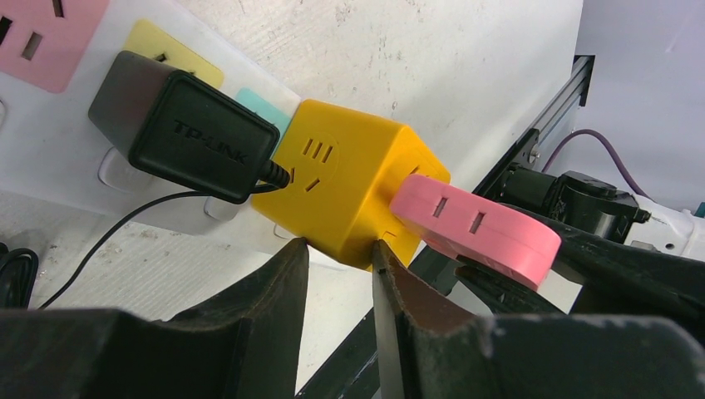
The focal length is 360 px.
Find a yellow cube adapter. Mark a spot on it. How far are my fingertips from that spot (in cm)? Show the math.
Where the fingertips would meet: at (338, 245), depth: about 14.9 cm
Yellow cube adapter: at (349, 191), depth: about 13.8 cm
Forward = object depth - fingertip depth = 13.8 - 14.9 = -1.1 cm
Right of the fingertips: about 0.5 cm
Down from the fingertips: about -2.2 cm
Total distance = sqrt(forward^2 + right^2 + down^2) = sqrt((-1.1)^2 + 0.5^2 + (-2.2)^2) = 2.5 cm
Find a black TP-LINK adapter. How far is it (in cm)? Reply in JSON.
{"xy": [183, 133], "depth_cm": 9.2}
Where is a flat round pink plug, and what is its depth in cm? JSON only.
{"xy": [474, 229], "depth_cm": 11.0}
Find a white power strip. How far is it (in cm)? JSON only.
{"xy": [41, 145], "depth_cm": 11.5}
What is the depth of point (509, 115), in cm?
43.1
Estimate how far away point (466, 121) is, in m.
0.36
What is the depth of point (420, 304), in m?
0.08
